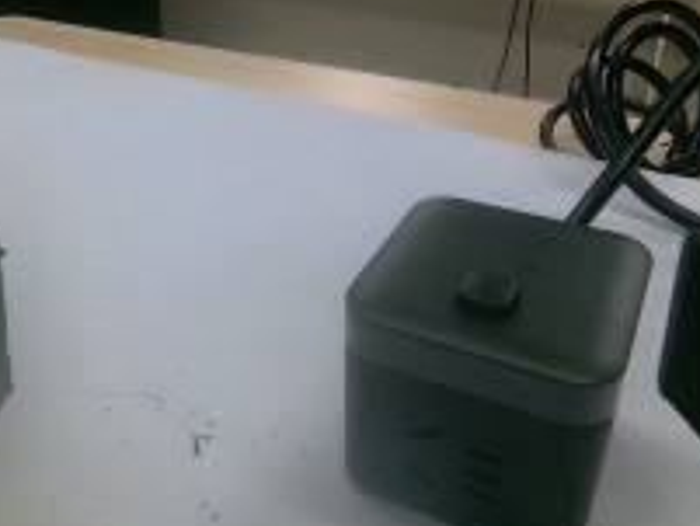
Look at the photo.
Measured in 3D, the distance from point (558, 485) to point (332, 26) is 150.6 cm.
From the look of it, point (524, 158) is 34.9 cm from the camera.
The depth at point (196, 186) is 32.6 cm.
Between point (558, 485) and point (116, 252), the greater distance from the camera belongs to point (116, 252).
In this image, the depth of point (510, 304) is roughly 16.5 cm.
A string stretched from point (524, 158) to point (510, 304) would measure 19.7 cm.
Out of point (332, 26) and point (308, 402), closest to the camera is point (308, 402).
